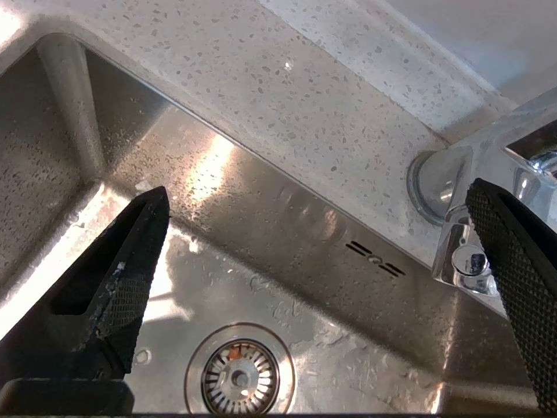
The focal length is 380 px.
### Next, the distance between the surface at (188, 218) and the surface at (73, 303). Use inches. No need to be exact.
11

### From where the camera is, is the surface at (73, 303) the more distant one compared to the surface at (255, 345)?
no

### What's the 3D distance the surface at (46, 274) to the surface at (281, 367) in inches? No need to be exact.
10

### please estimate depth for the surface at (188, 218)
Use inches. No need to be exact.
14

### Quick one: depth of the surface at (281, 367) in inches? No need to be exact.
16

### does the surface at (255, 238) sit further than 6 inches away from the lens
yes

